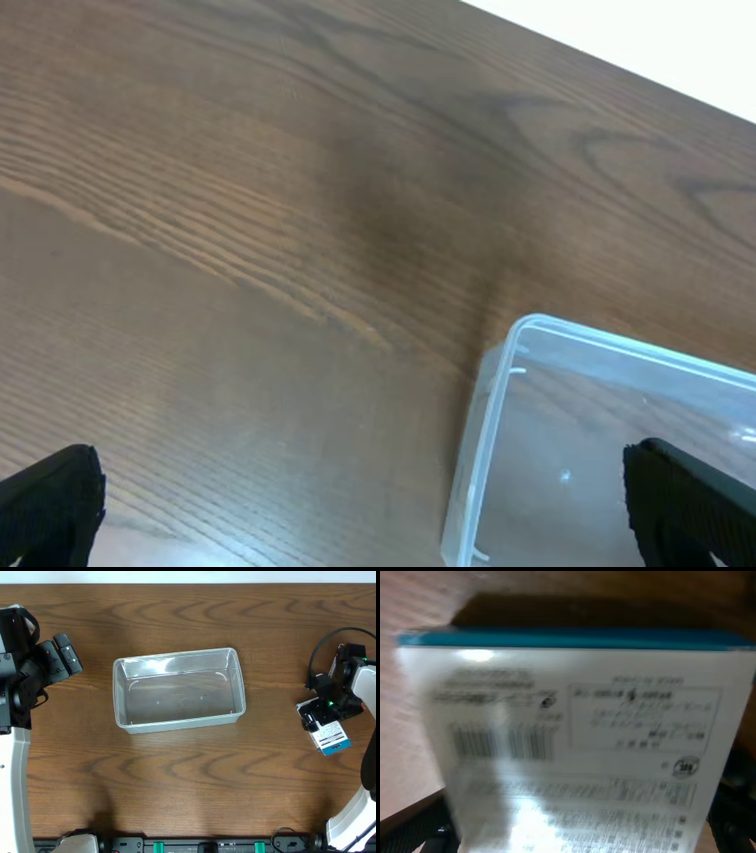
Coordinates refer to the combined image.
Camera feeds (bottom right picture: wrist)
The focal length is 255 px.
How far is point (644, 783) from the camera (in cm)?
7.1
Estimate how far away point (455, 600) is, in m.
0.068
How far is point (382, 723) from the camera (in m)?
0.088
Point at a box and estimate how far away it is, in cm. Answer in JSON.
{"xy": [578, 743], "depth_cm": 6.5}
